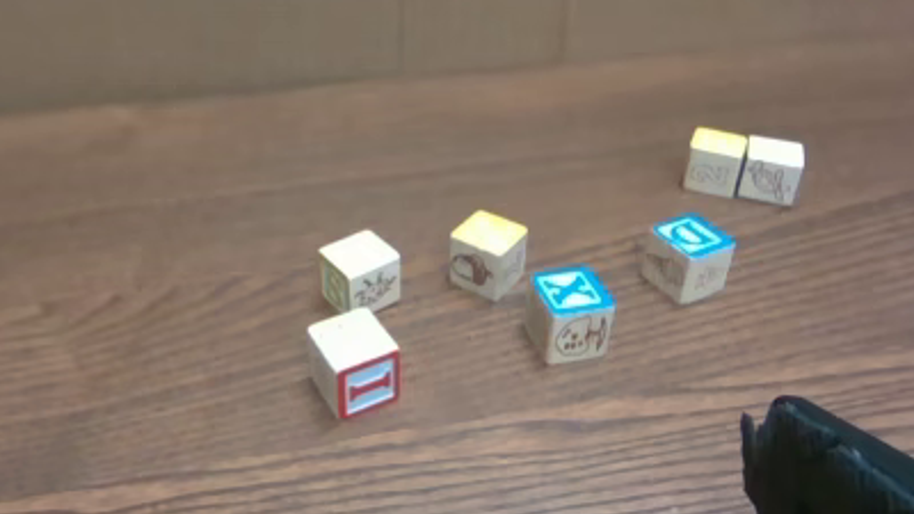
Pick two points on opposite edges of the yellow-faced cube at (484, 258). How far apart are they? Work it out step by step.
Actual span ≈ 4.1 cm
Opposite edges: (472, 291), (501, 217)
Span in the image = √((501 - 472)² + (291 - 217)²) = 79 px
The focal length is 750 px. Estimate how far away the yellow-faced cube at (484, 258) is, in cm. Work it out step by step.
Distance from the camera = focal length × actual span / span in the image = 750 × 4.1 / 79 = 38.9 cm
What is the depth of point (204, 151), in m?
0.528
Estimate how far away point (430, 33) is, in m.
0.627
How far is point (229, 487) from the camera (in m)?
0.285
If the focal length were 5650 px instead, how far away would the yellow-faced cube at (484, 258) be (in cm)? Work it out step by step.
Distance from the camera = focal length × actual span / span in the image = 5650 × 4.1 / 79 = 293.2 cm
